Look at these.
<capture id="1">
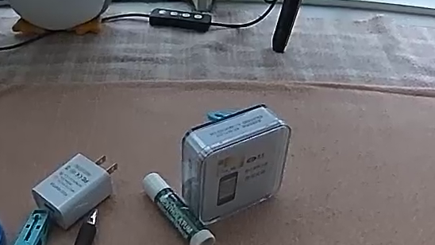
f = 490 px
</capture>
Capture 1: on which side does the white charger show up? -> left
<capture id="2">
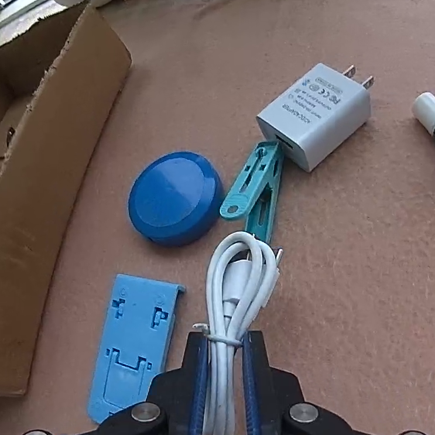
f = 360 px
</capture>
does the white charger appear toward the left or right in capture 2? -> right
